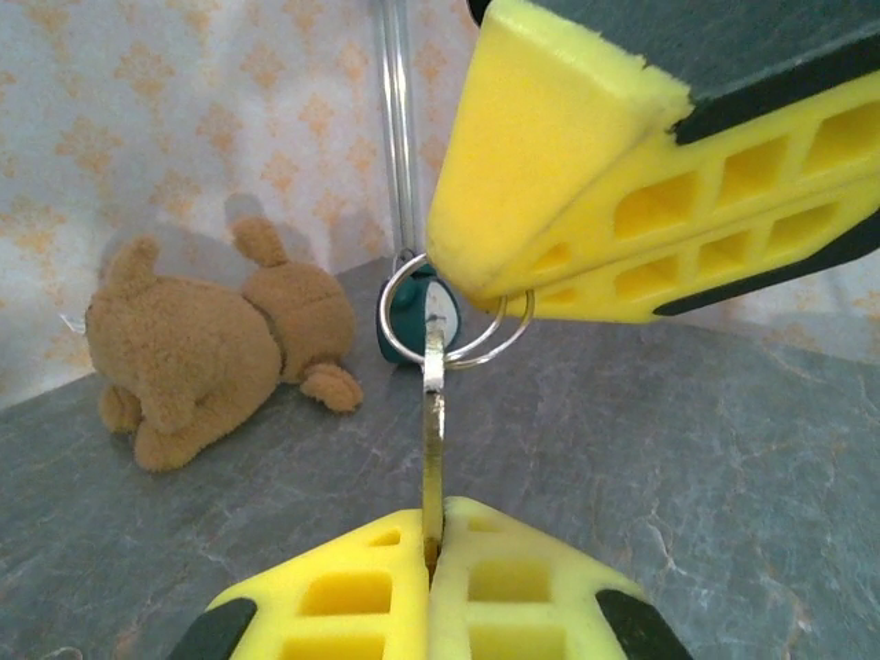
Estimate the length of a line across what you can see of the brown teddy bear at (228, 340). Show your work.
Real size ≈ 22.4 cm
Endpoints: (94, 364), (353, 318)
Size in the image = √((353 - 94)² + (364 - 318)²) = 263 px
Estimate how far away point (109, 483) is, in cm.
40.8
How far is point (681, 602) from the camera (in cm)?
29.3
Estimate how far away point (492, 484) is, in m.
0.385
